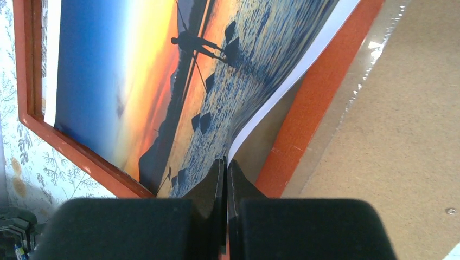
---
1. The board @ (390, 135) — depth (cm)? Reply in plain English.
14 centimetres, roughly.
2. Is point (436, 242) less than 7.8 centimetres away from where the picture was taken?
No
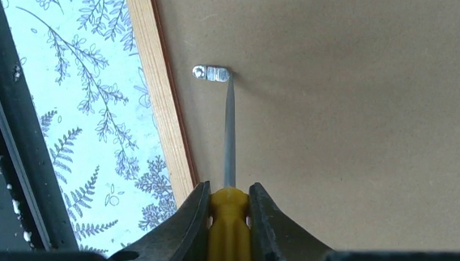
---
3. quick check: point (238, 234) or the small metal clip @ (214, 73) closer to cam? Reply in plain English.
Point (238, 234) is nearer.
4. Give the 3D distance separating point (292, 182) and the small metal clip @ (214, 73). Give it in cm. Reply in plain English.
approx 9 centimetres
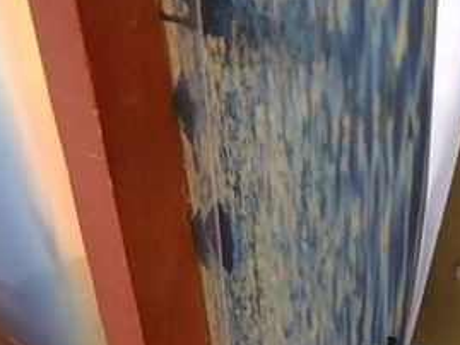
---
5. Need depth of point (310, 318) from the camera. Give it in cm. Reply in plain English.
18 centimetres, roughly.
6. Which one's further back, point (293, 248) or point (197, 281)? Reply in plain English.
Point (197, 281) is more distant.
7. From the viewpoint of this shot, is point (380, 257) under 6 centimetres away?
No
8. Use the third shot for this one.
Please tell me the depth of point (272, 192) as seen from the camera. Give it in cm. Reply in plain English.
Approximately 17 centimetres.
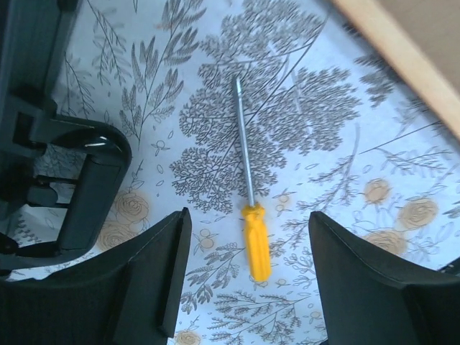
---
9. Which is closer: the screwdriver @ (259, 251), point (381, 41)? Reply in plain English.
Should be point (381, 41).
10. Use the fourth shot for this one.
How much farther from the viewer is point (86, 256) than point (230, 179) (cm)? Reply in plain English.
Point (86, 256) is farther by 5 centimetres.
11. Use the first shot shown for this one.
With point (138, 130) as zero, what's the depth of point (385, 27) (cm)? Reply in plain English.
Something like -10 centimetres.
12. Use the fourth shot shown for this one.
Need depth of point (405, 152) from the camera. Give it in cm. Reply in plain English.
It's about 20 centimetres away.
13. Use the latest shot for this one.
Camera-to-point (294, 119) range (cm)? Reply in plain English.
Looks like 20 centimetres.
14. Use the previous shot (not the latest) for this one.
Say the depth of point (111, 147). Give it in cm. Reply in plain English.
I'd say 18 centimetres.
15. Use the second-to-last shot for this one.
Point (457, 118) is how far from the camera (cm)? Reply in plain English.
Roughly 12 centimetres from the viewpoint.
